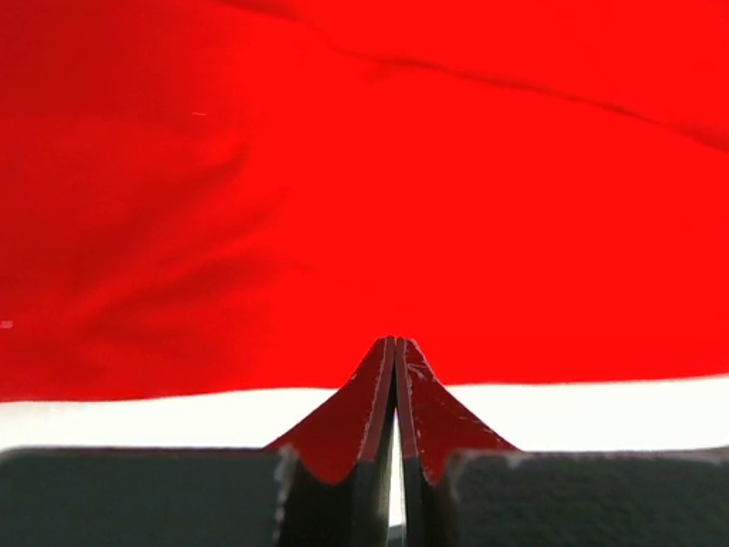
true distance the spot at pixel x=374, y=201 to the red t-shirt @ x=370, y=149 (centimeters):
1.9
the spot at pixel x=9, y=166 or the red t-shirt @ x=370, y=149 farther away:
red t-shirt @ x=370, y=149
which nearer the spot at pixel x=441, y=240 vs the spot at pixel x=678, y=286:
spot at pixel x=441, y=240
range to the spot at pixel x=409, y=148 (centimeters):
21.0
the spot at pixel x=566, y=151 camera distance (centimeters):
23.1
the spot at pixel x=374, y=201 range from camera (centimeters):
21.2
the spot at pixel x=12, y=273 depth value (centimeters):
18.1
